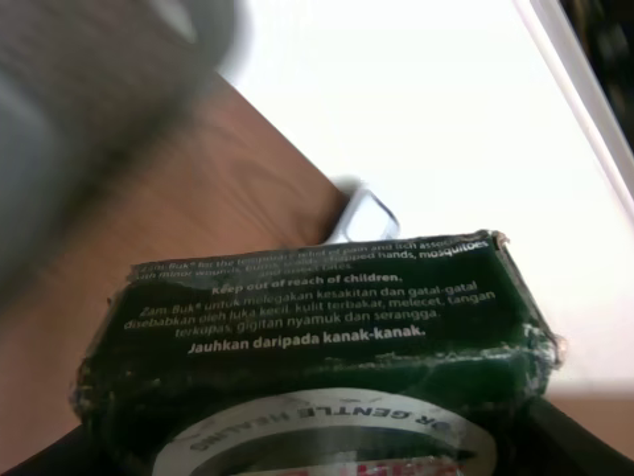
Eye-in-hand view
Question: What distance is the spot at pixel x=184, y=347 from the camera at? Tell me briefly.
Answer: Approximately 6.1 centimeters.

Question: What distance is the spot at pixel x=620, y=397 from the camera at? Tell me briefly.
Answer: Approximately 106.6 centimeters.

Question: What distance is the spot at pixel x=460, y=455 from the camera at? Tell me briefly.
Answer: Approximately 6.9 centimeters.

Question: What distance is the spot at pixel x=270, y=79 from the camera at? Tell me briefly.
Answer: Approximately 59.5 centimeters.

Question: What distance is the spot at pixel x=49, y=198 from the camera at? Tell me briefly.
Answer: Approximately 42.1 centimeters.

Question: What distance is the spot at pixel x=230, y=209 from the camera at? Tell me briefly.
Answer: Approximately 56.5 centimeters.

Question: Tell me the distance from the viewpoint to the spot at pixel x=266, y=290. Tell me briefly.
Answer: Around 6.9 centimeters.

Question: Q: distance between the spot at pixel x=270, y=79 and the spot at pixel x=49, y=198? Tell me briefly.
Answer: Straight line: 31.9 centimeters.

